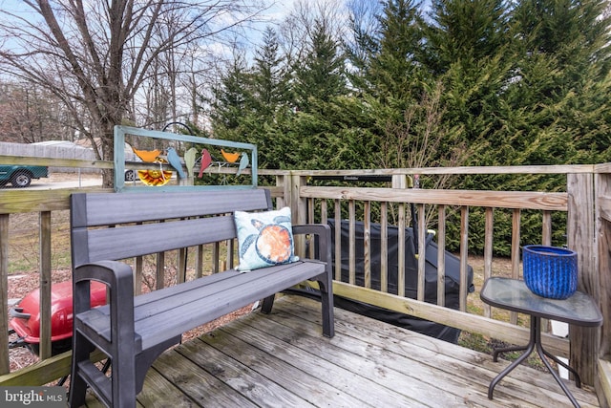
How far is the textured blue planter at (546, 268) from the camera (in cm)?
125.4
